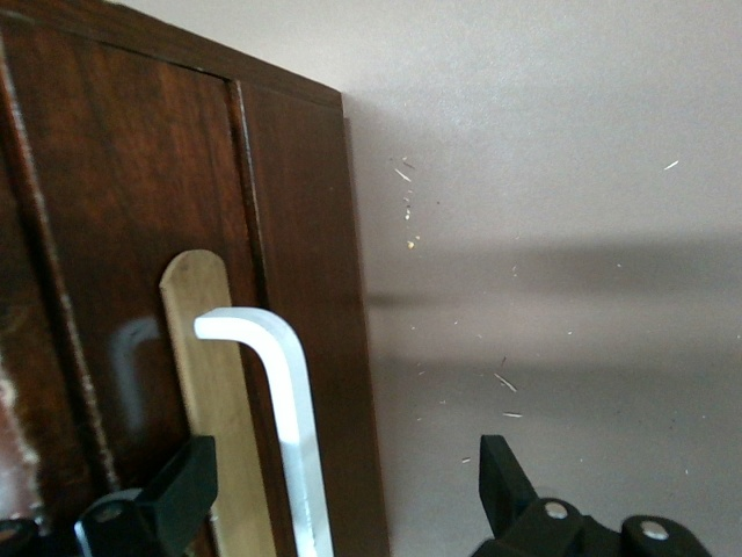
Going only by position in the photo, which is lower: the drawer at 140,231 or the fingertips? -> The fingertips.
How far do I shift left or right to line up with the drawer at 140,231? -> Left 6 cm.
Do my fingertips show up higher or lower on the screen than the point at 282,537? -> Higher.
